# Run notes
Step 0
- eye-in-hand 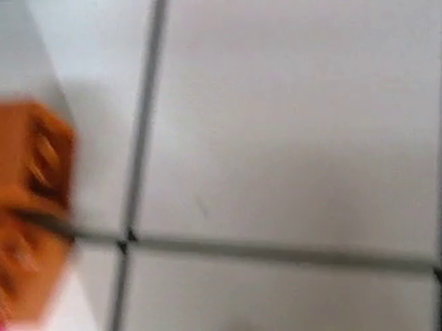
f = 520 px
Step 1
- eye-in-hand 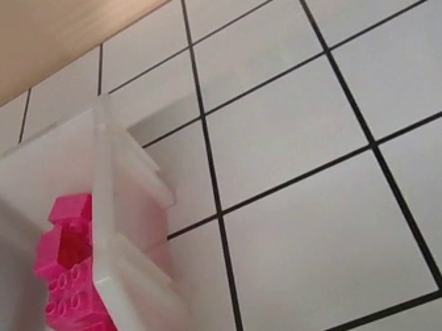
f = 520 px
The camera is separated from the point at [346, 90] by thirty-four centimetres.
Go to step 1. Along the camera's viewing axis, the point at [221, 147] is thirty-seven centimetres out.
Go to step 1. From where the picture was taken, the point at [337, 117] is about thirty-three centimetres away.
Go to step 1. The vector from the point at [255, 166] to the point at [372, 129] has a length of seven centimetres.
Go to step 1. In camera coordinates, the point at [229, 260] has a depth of thirty centimetres.
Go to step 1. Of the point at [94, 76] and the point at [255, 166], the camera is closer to the point at [255, 166].
